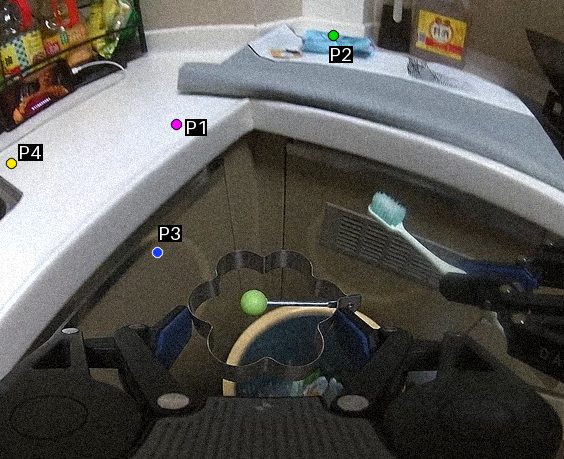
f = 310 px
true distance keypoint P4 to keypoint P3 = 0.251 m
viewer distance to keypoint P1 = 0.295 m
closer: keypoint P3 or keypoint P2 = Keypoint P3
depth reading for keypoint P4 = 0.273 m
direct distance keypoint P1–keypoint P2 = 0.389 m
